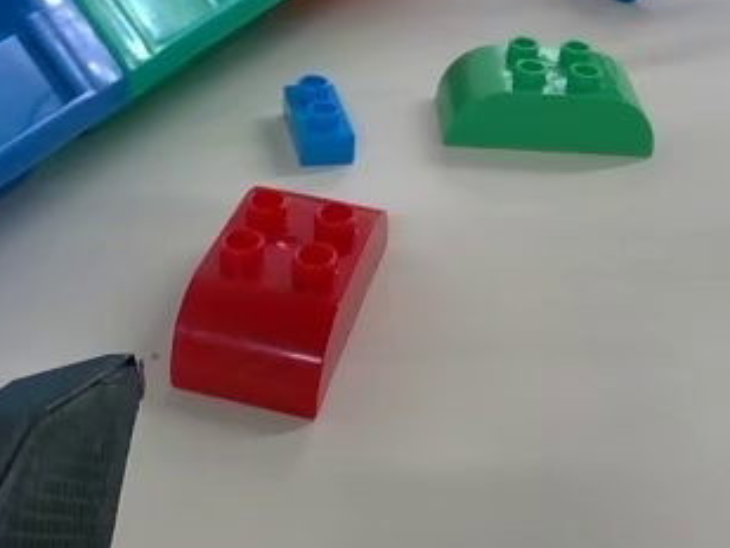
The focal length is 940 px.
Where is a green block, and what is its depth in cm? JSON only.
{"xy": [509, 95], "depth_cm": 26.2}
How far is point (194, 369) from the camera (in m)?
0.190
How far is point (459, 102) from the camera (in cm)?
26.9
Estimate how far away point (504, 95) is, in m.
0.262
